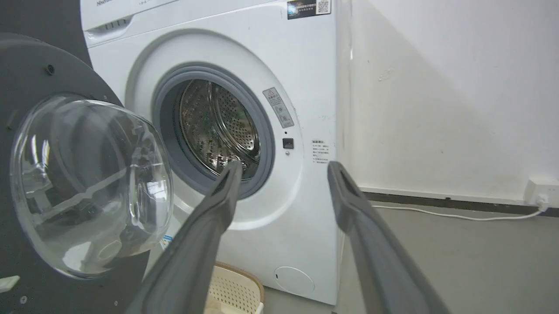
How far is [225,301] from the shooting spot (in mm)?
598

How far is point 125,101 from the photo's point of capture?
538 mm

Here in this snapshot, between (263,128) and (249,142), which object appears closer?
(263,128)

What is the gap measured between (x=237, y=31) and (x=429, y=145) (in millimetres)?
802

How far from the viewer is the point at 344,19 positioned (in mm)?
355

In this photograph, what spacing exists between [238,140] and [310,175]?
515mm

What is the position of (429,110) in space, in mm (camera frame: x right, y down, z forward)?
(548, -158, 763)

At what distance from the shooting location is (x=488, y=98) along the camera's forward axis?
27.08 inches

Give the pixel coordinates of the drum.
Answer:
(214, 127)

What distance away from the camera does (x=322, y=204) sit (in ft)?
1.447

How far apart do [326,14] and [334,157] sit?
0.228 metres

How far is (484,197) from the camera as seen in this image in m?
0.802

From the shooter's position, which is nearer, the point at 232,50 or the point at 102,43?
the point at 232,50

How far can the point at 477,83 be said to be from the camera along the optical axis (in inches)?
26.84

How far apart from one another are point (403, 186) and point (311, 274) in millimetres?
599

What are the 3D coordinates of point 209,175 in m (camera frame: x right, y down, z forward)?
(-0.202, 0.063, 0.624)

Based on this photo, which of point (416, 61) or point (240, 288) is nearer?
point (240, 288)

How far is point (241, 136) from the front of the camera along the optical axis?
0.867m
